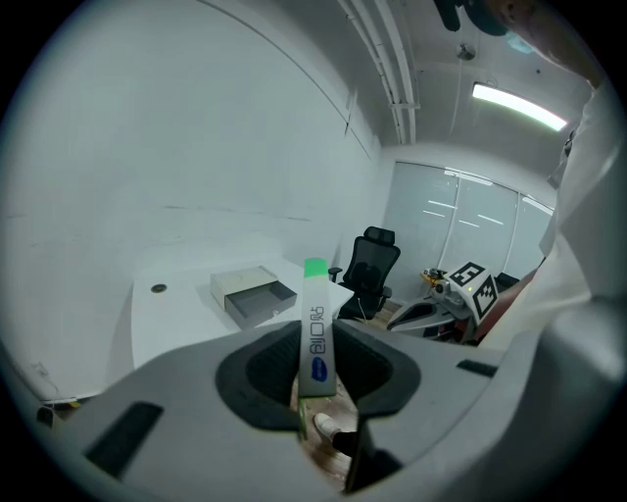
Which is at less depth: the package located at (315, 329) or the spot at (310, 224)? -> The package located at (315, 329)
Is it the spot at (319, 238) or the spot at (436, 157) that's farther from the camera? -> The spot at (436, 157)
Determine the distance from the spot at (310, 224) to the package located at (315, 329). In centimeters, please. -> 109.9 cm
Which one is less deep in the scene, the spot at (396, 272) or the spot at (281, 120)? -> The spot at (281, 120)
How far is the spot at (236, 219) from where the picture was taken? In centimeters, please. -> 68.1 cm
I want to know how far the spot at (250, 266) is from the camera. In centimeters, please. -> 76.8 cm
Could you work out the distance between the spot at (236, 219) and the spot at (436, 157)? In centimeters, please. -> 262.2 cm
